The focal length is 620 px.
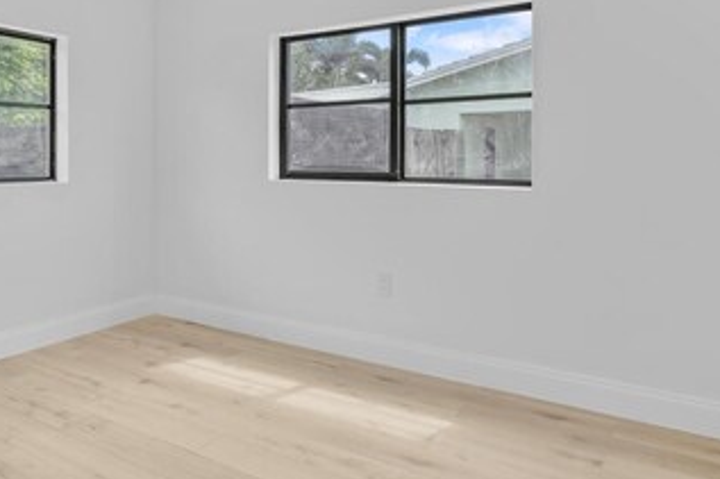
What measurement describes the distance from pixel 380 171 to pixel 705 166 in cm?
155

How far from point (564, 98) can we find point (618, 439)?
4.93 feet

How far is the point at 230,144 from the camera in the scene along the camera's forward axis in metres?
4.06

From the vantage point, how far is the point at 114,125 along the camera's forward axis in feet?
13.1

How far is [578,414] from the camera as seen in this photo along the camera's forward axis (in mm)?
3151

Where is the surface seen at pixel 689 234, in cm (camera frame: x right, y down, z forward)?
(135, -4, 295)

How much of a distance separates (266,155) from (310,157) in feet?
0.92

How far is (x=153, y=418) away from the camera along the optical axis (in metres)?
2.73

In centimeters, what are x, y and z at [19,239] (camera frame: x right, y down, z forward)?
(-204, 1, 341)

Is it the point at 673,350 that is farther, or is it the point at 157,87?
the point at 157,87

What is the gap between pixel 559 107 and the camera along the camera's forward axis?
123 inches

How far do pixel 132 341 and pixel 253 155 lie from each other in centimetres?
142

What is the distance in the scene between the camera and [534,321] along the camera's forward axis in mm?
3274

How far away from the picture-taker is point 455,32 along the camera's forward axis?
347 cm

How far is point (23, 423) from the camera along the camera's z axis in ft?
8.44

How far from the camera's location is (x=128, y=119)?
4.10 metres

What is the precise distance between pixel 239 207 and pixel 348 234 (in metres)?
0.82

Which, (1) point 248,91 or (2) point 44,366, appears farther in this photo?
(1) point 248,91

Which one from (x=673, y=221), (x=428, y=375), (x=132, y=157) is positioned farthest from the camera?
(x=132, y=157)

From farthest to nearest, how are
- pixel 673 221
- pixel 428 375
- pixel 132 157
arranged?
pixel 132 157, pixel 428 375, pixel 673 221

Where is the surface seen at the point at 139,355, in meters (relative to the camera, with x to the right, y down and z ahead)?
(-1.31, 0.68, 3.55)

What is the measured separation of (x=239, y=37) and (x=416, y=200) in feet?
5.37
